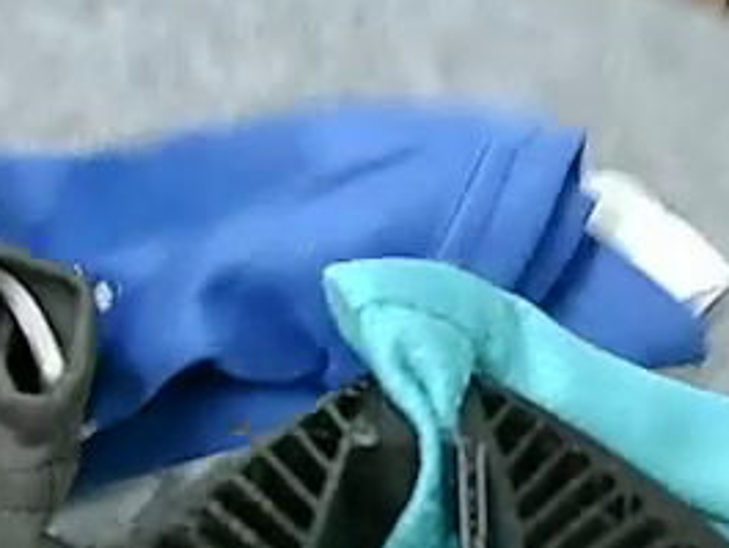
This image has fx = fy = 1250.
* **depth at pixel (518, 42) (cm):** 34.6
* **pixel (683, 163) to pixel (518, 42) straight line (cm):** 5.9
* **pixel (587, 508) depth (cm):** 11.1
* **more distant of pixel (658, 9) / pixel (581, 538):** pixel (658, 9)
